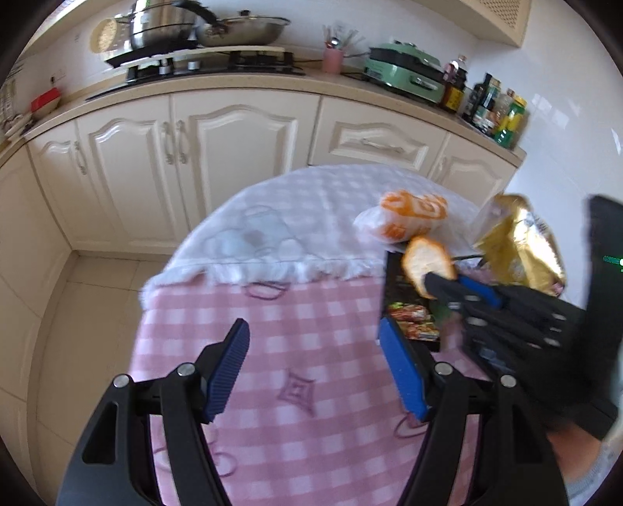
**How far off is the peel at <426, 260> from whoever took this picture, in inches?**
Somewhere near 6.5 in.

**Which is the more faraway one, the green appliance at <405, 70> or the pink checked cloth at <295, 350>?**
The green appliance, by depth.

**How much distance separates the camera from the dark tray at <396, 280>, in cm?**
That's 20.1 cm.

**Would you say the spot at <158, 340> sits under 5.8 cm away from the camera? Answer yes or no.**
no

